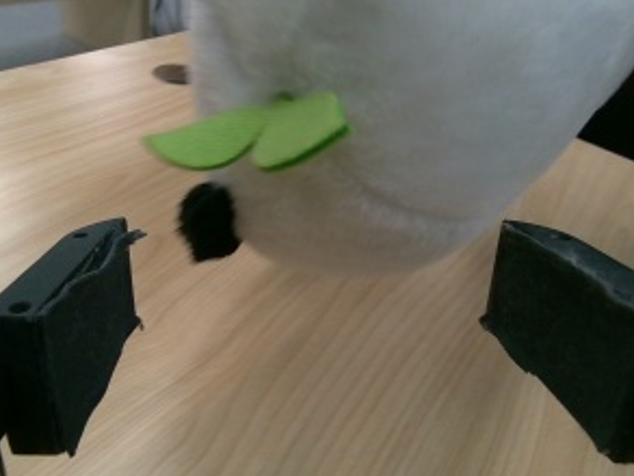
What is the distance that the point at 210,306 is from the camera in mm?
236

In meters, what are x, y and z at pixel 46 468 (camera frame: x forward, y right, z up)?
(0.160, -0.099, -0.085)

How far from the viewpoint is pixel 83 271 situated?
78 millimetres

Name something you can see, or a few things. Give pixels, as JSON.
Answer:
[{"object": "small black ear", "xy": [208, 219]}]

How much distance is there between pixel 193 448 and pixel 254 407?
0.102ft

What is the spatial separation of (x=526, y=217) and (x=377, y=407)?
22.6 cm

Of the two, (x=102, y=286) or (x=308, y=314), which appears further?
(x=308, y=314)

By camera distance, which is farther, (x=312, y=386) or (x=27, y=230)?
(x=27, y=230)

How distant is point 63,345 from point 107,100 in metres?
0.358

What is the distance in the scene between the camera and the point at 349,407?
0.213 metres

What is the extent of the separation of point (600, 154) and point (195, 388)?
0.474 metres

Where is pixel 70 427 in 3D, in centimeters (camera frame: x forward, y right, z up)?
(7.0, -3.9, -3.0)

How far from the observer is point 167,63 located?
0.452m

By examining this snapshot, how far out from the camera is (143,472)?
16.9 cm

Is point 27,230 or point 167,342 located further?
point 27,230

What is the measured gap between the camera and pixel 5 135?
0.305 m

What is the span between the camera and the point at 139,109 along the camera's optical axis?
1.227 feet

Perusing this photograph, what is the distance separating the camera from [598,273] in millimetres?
78
